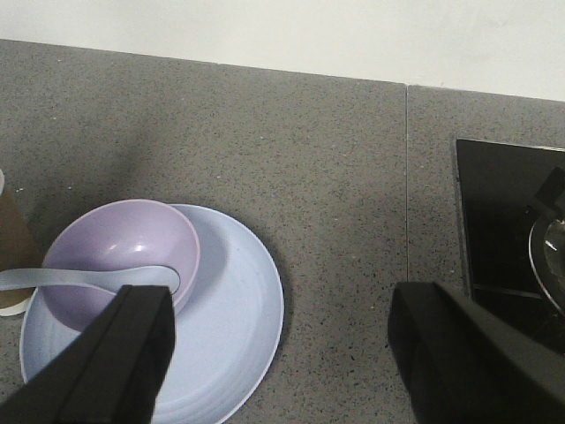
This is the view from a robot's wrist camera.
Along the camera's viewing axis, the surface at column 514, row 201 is 48.9 centimetres out.
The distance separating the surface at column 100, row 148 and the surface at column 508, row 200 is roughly 47.8 centimetres.
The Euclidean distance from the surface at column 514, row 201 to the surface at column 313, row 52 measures 31.6 centimetres.
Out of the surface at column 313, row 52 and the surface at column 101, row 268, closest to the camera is the surface at column 101, row 268.
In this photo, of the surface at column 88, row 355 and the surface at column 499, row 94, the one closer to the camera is the surface at column 88, row 355.
